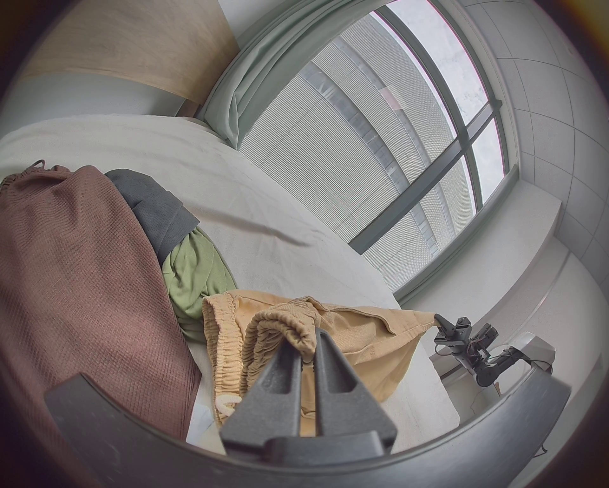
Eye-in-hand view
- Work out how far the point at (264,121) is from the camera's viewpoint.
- approx. 0.853 meters
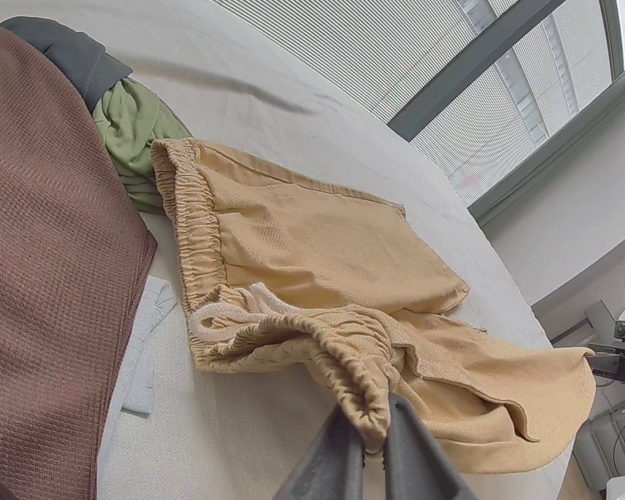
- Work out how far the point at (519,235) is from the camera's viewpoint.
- approx. 1.699 meters
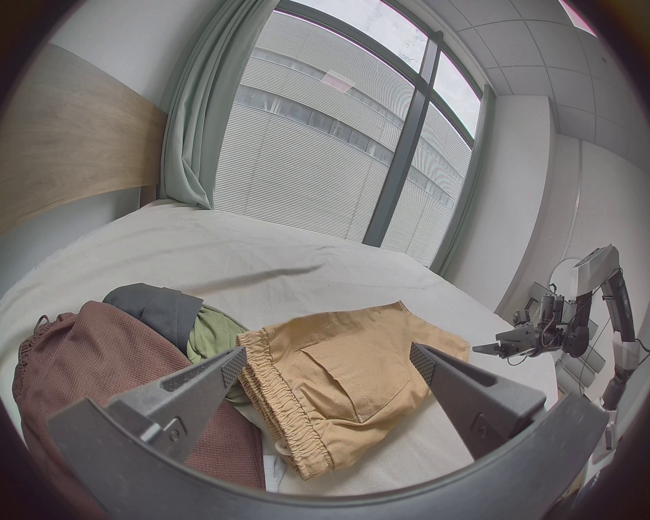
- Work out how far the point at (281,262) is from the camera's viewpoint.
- approx. 0.535 meters
